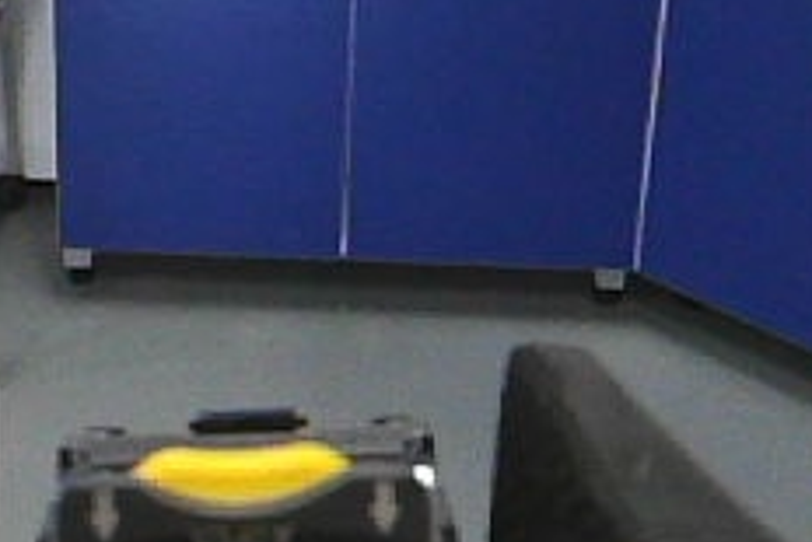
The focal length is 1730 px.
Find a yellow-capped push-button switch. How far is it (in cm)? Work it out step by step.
Location: (257, 473)
Edge pixels: (138, 477), (344, 471)
Size in the image = √((344 − 138)² + (477 − 471)²) = 206 px
Real size ≈ 1.3 cm
Depth = focal length × real size / size in the image = 1730 × 1.3 / 206 = 10.9 cm
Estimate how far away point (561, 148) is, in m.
2.301
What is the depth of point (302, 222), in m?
2.364
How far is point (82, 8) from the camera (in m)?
2.268
